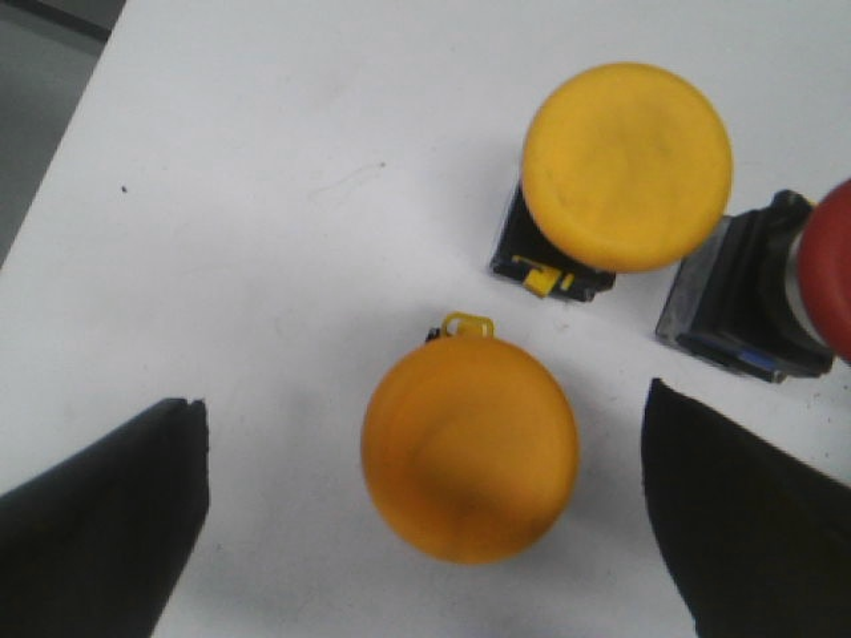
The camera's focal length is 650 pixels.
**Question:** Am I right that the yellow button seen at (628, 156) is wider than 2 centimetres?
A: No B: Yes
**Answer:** B: Yes

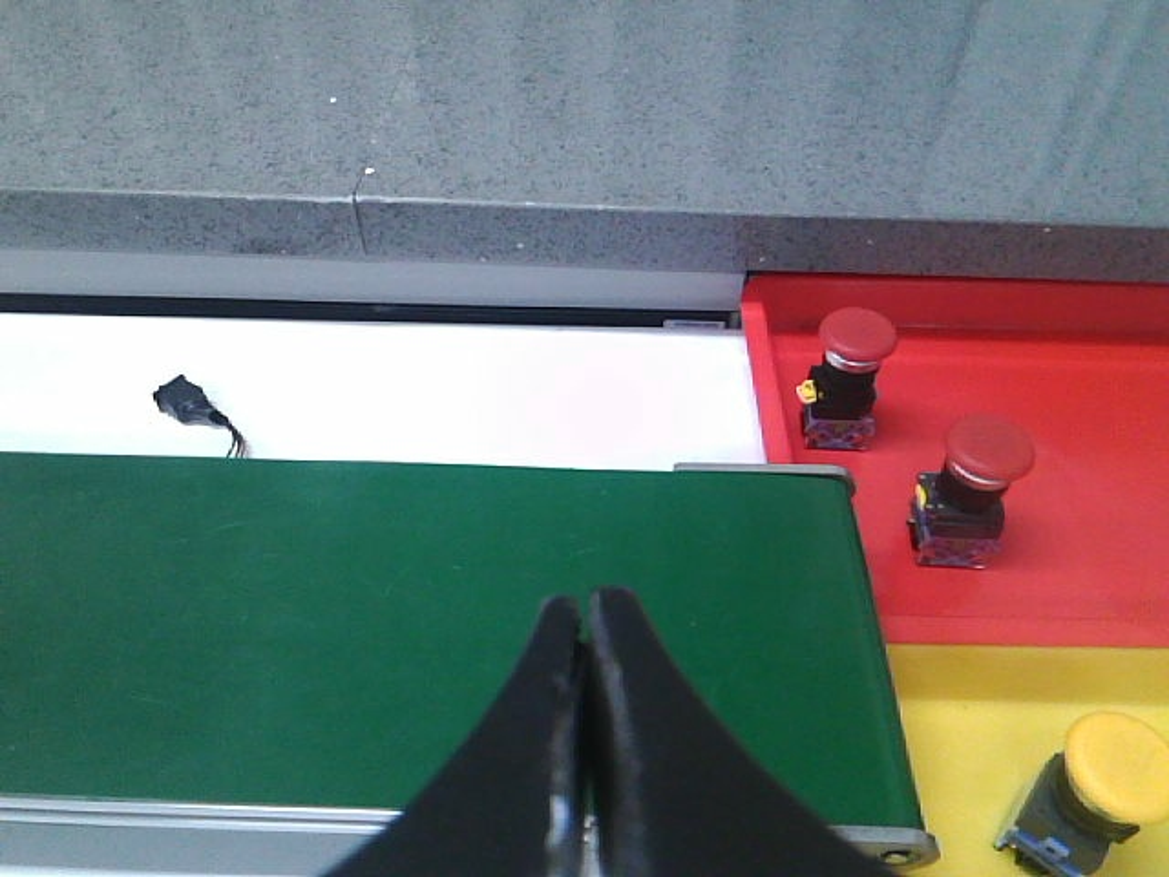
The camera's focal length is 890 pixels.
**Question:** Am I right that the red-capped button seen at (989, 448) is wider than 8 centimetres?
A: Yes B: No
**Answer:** B: No

